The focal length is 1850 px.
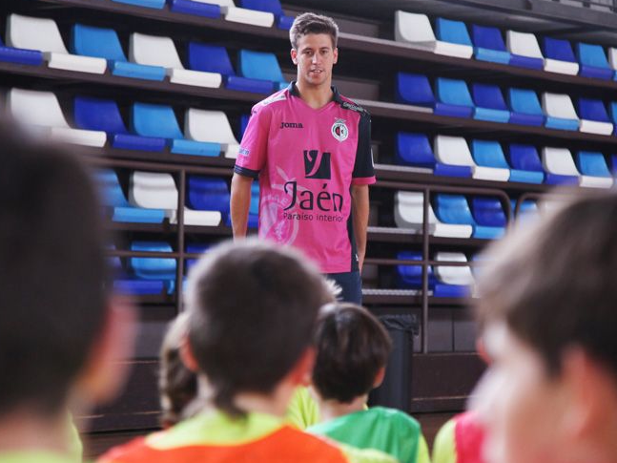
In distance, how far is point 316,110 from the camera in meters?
6.11

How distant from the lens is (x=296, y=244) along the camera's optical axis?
233 inches

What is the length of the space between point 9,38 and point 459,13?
13.5 feet

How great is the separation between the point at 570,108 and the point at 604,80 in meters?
0.34

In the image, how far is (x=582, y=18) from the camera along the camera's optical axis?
12275 mm

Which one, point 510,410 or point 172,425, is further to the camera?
point 172,425

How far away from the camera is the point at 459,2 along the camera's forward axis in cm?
1147

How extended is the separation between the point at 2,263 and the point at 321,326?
245 cm

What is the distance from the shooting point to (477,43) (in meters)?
11.6

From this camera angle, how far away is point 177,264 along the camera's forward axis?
8.16 m

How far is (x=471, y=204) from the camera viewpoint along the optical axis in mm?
11554

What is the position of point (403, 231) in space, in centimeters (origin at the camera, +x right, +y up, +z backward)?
(54, 0, -1045)

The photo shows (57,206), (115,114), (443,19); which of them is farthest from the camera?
(443,19)

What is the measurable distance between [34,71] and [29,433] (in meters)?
7.76

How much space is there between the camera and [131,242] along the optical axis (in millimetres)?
9272

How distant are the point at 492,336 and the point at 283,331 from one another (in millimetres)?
902

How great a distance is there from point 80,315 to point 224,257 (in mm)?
1213

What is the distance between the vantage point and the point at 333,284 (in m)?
5.85

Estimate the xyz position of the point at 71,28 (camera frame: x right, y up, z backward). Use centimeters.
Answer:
(-119, 102, -928)

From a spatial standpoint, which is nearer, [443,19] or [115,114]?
[115,114]

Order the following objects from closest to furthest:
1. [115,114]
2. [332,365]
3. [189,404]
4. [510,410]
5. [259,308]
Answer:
[510,410] → [259,308] → [189,404] → [332,365] → [115,114]

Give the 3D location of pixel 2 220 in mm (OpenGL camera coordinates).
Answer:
(-143, 5, -867)

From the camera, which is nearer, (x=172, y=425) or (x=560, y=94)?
(x=172, y=425)
